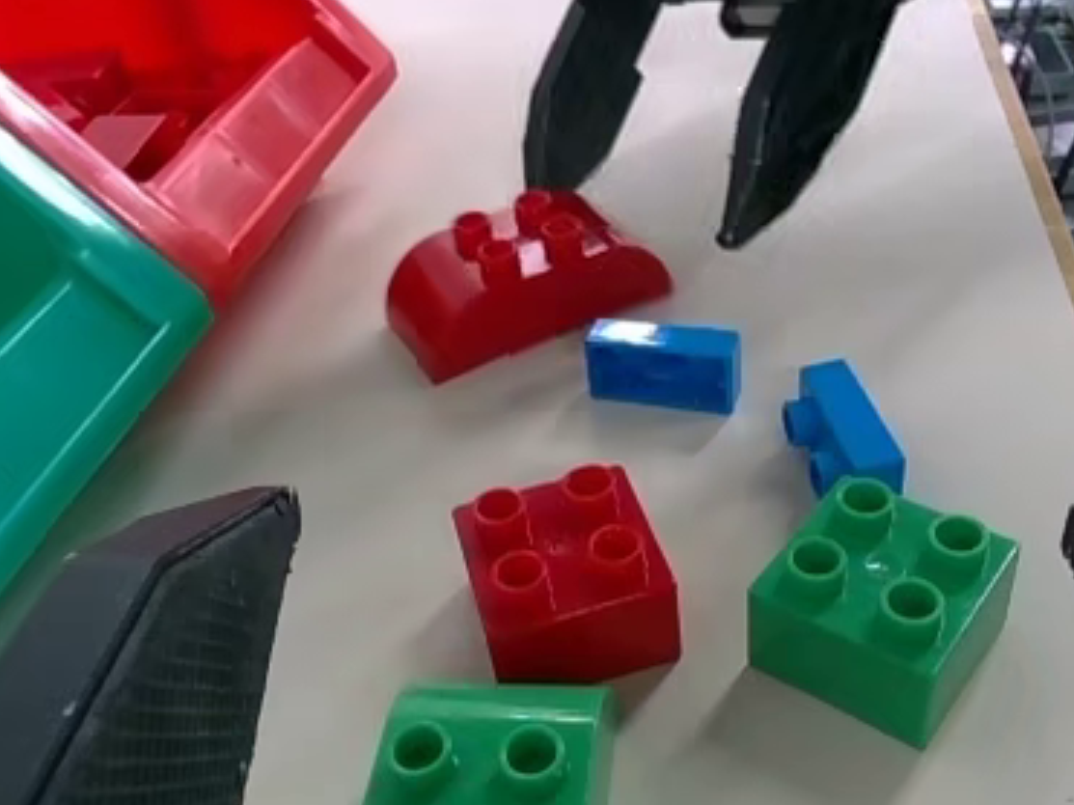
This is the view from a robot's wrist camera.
(1) Is the green block at pixel 881,603's center x pixel coordinate less than the red block at pixel 565,566's?
Solution: No.
(2) To keep a napkin apart from the green block at pixel 881,603, which side of the photo, left or right, should it be placed on?
Solution: Left.
